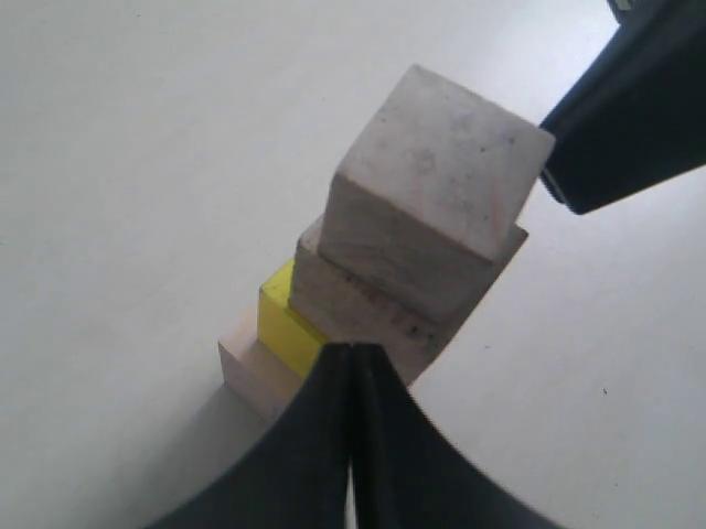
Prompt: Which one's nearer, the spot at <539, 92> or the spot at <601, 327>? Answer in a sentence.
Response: Out of the spot at <539, 92> and the spot at <601, 327>, closest to the camera is the spot at <601, 327>.

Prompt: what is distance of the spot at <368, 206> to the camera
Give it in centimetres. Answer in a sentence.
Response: The distance between the lens and the spot at <368, 206> is 11.7cm.

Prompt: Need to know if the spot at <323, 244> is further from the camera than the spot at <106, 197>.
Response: no

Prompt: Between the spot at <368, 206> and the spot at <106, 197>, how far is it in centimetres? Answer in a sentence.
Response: A straight line from the spot at <106, 197> to the spot at <368, 206> would be 28.7cm long.

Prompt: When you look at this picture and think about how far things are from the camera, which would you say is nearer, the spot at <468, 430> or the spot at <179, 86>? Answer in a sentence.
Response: Of the two, the spot at <468, 430> and the spot at <179, 86>, the one nearest the camera is the spot at <468, 430>.

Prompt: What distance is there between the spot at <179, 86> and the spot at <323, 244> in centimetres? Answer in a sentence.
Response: The spot at <179, 86> and the spot at <323, 244> sit about 31.4cm from each other.

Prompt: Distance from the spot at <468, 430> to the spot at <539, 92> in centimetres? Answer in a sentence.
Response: From the spot at <539, 92> to the spot at <468, 430> it is 29.3cm.

